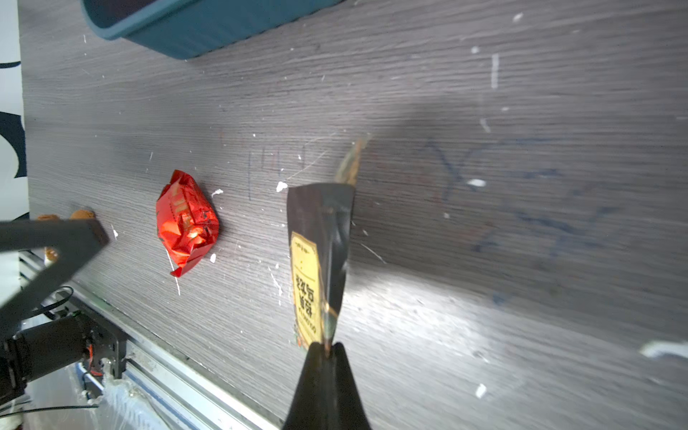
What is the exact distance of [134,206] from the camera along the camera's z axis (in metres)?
0.31

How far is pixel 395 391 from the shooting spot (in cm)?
17.0

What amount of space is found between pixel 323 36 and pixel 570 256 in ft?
0.64

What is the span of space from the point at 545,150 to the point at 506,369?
0.377 ft

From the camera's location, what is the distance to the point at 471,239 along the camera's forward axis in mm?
141

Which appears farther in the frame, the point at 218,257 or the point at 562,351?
the point at 218,257

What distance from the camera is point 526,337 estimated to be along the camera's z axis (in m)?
0.13

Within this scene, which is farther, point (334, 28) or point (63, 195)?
point (63, 195)

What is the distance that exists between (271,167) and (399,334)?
15.5 centimetres

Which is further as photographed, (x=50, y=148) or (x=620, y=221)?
(x=50, y=148)

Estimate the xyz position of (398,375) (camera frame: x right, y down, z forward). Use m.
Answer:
(0.045, 0.103, 0.168)

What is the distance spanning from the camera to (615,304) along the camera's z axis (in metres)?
0.12

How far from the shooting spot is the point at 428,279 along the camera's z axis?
0.505 ft

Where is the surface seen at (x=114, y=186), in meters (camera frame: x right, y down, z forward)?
(-0.300, -0.038, 0.327)

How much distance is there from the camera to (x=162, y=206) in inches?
8.73

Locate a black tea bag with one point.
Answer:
[319,242]

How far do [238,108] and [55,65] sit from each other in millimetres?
413

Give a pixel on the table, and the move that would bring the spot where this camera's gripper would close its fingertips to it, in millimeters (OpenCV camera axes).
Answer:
(484,94), offset (82, -113, 38)

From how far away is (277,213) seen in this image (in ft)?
0.67
